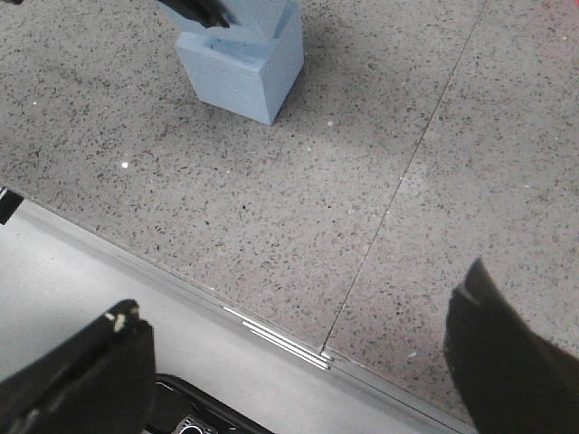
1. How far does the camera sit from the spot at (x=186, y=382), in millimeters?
That's 1079 millimeters.
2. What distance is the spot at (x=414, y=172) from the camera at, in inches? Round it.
The depth is 12 inches.
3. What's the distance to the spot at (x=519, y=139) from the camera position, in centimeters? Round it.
I'd estimate 30 centimeters.
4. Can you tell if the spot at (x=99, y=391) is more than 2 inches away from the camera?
yes
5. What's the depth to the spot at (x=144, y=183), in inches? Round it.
12 inches.
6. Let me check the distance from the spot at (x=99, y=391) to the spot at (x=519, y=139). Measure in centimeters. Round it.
My estimate is 30 centimeters.
